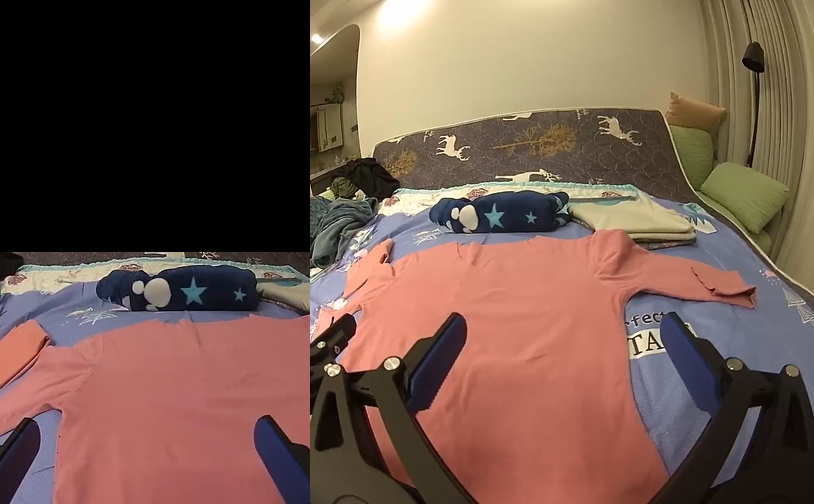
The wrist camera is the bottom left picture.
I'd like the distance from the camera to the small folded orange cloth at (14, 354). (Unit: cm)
around 52 centimeters
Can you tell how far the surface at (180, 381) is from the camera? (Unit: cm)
around 32 centimeters
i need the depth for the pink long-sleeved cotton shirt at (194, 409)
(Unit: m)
around 0.28 meters
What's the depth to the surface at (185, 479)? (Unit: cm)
around 22 centimeters
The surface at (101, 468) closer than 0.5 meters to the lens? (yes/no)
yes
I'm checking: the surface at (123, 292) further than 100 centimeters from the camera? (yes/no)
no
